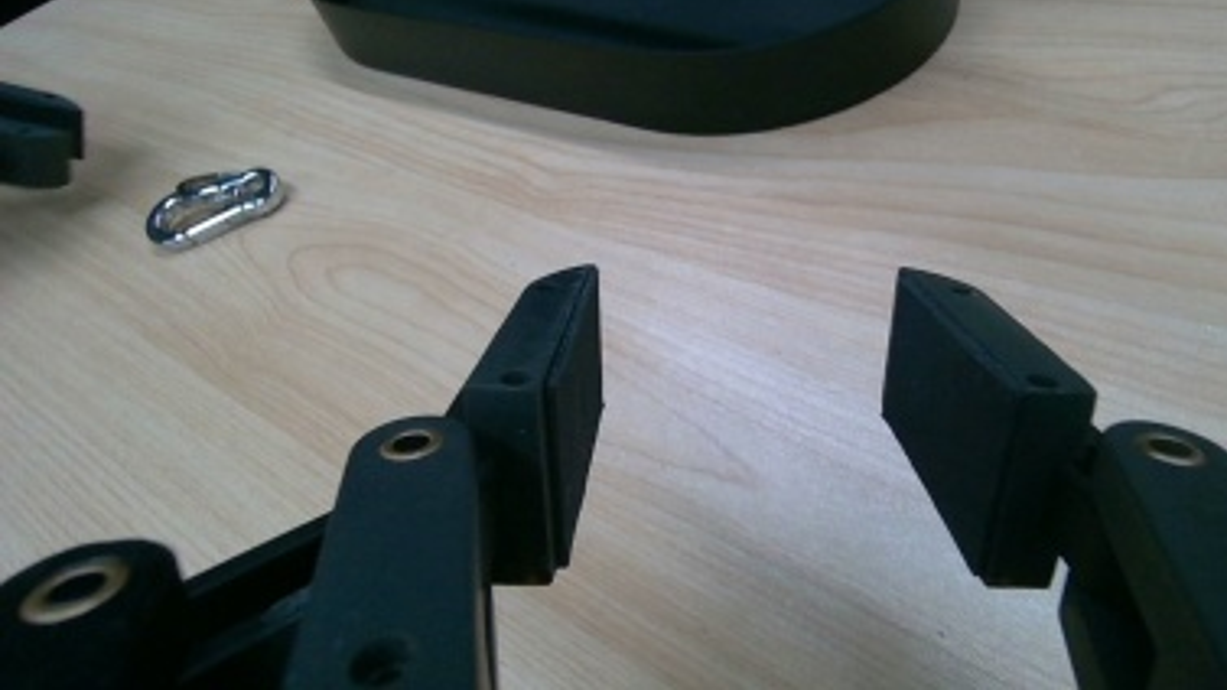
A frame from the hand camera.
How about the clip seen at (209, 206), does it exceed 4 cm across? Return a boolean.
False
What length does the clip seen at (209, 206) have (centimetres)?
4.8 cm.
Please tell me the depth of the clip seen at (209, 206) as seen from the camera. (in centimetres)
24.6 cm.
